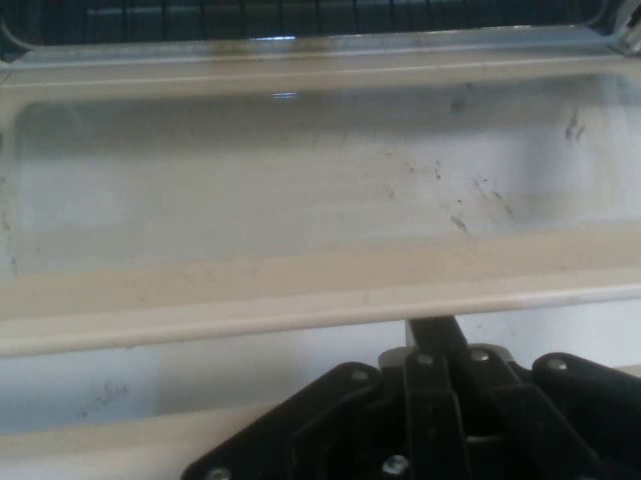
### Along the viewing direction, how far away is the door pane at pixel (300, 191)?
Roughly 0.385 metres from the viewpoint.

### Can you measure pixel (283, 38) to the door pane at pixel (300, 191)?
Approximately 0.093 metres.

### From the camera, how far is pixel (557, 214)?
The camera is 0.387 metres from pixel (557, 214).

